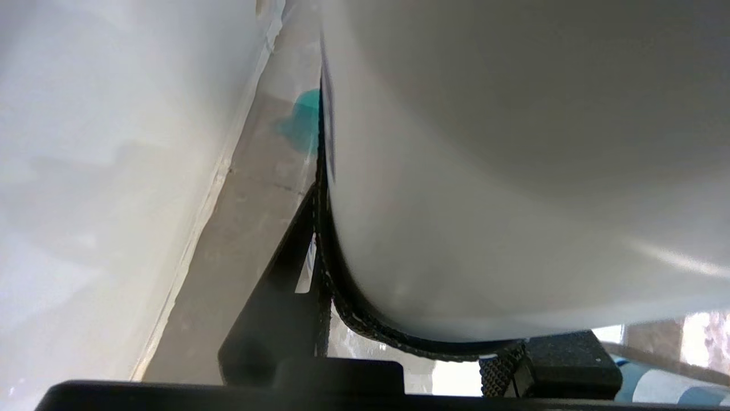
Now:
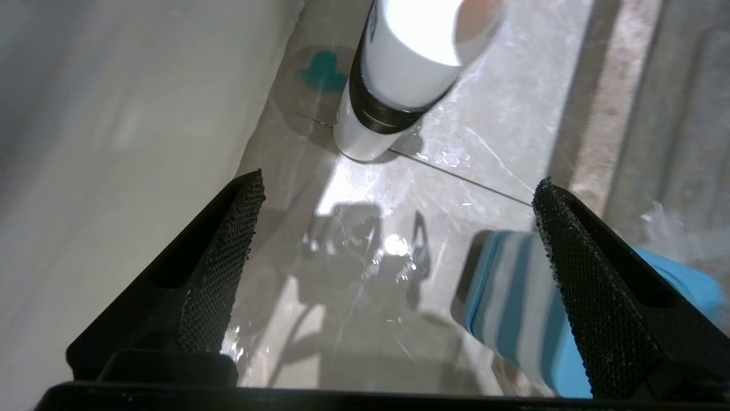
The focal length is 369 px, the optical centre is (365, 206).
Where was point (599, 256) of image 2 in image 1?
on the gripper
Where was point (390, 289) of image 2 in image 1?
out of view
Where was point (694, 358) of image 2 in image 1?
on the gripper
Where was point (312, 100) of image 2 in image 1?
[299, 164]
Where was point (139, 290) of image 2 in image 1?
on the gripper
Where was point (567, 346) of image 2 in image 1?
out of view
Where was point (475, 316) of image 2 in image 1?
out of view
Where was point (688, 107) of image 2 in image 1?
out of view
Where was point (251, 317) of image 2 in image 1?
out of view
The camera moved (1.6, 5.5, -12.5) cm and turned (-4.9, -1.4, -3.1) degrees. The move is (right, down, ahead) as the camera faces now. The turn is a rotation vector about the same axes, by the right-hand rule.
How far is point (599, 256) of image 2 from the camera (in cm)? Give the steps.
In image 1: it moves with the camera, so can't triangulate
Depth by eye ~ 8.6 cm
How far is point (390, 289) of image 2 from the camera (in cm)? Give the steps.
In image 1: out of view, so can't triangulate
Depth by eye ~ 37.9 cm
